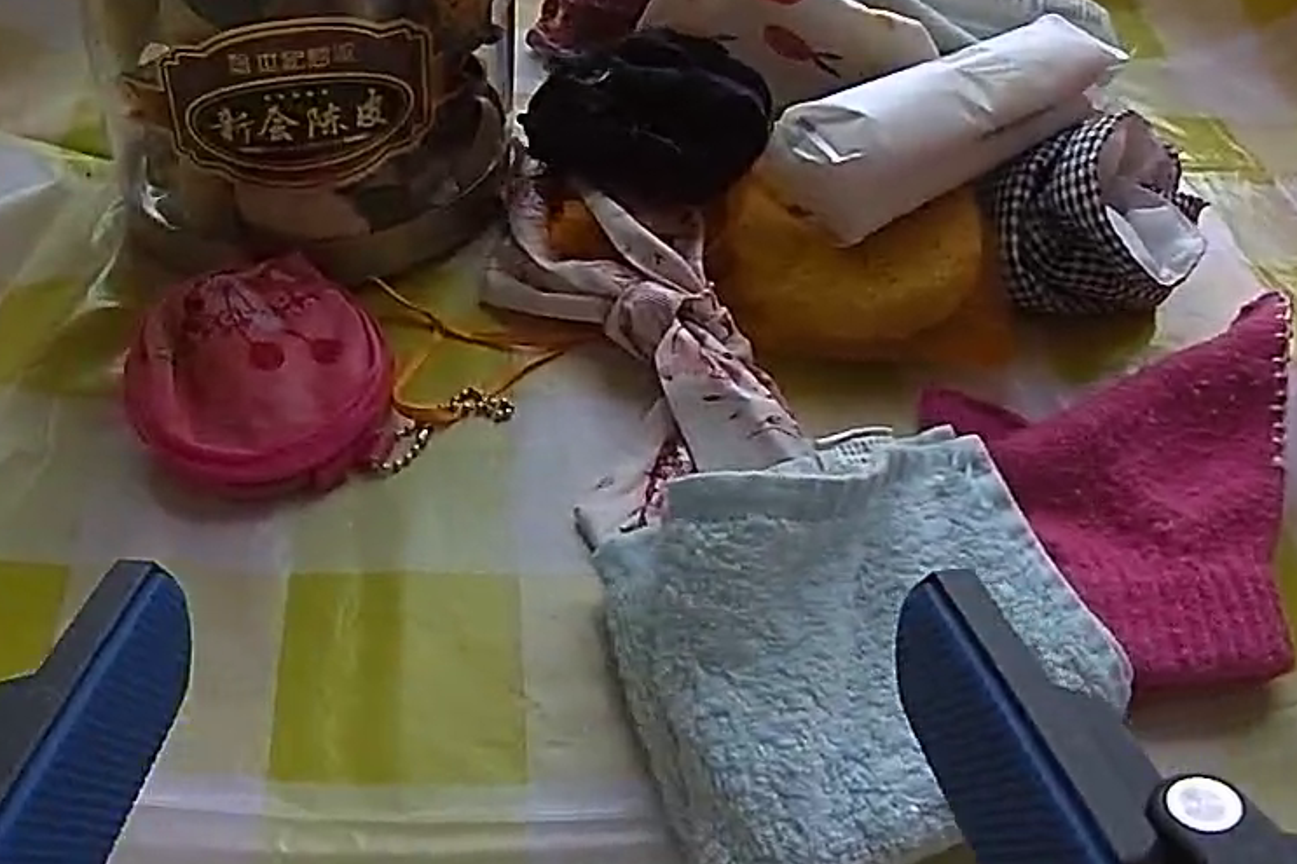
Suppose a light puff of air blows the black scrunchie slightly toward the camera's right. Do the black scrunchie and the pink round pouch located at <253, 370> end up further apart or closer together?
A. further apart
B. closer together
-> A
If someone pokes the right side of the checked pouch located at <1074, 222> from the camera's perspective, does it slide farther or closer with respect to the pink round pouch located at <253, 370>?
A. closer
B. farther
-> A
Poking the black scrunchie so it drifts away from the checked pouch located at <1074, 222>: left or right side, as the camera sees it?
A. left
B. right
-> B
